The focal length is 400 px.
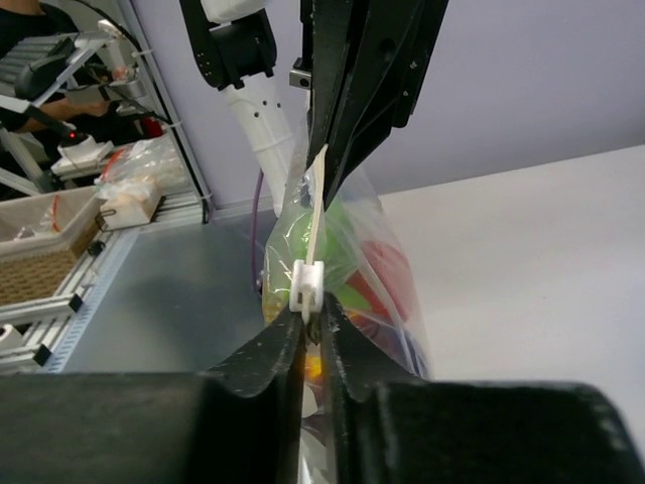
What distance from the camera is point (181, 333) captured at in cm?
64.6

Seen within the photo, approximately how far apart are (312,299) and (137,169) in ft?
3.372

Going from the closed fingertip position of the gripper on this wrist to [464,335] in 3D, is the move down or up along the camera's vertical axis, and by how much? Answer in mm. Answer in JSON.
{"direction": "down", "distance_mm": 101}

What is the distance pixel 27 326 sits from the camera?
74.8 centimetres

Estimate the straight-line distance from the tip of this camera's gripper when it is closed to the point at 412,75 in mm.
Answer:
140

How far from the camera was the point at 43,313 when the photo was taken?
0.742 meters

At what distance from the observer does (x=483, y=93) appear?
790 mm

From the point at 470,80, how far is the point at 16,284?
1.042 meters

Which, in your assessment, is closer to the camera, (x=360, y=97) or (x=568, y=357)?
(x=360, y=97)

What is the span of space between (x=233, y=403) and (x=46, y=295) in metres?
1.032

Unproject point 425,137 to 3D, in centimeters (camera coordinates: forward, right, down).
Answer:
(84.5, 22.2, -23.1)

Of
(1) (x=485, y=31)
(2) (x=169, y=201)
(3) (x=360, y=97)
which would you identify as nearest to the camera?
(3) (x=360, y=97)

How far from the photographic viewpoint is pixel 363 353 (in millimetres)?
88

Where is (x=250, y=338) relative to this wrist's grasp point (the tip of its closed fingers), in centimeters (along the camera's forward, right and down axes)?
(45.8, -10.7, 12.2)

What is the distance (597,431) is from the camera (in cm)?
3.2

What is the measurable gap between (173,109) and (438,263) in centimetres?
59.3

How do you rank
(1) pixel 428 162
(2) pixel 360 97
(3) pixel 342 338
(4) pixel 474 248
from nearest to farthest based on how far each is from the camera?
(3) pixel 342 338 < (2) pixel 360 97 < (4) pixel 474 248 < (1) pixel 428 162

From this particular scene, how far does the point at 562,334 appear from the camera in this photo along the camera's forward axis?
1.639 ft

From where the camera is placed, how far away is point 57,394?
0.033 metres

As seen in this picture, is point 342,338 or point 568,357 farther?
point 568,357

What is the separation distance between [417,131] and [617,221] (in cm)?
39.9

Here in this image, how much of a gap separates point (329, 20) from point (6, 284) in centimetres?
96.8

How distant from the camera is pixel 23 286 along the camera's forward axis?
0.850m

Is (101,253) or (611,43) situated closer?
(611,43)

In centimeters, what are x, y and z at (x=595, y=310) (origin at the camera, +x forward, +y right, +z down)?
(51.7, 36.1, 8.6)

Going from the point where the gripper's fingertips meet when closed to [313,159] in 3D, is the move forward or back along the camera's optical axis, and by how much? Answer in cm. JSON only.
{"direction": "forward", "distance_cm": 4.5}

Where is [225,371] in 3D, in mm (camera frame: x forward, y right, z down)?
(76, -19, 24)
